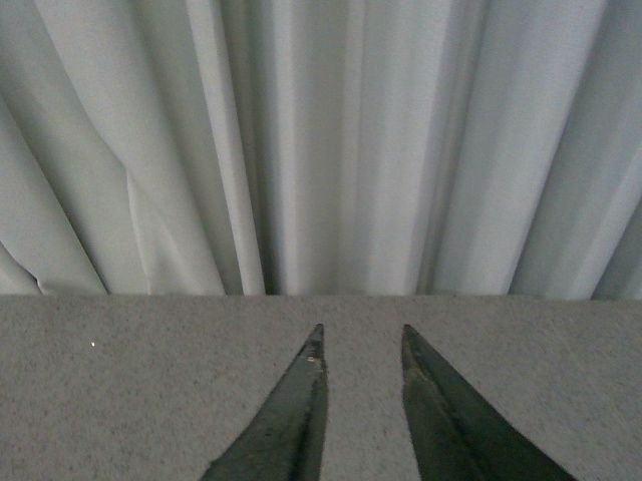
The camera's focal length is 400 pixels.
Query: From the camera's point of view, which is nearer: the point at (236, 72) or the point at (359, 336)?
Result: The point at (236, 72)
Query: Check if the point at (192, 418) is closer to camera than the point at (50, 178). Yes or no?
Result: Yes
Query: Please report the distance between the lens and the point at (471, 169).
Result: Approximately 19.0 inches
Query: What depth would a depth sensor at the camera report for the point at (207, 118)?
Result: Approximately 16.4 inches
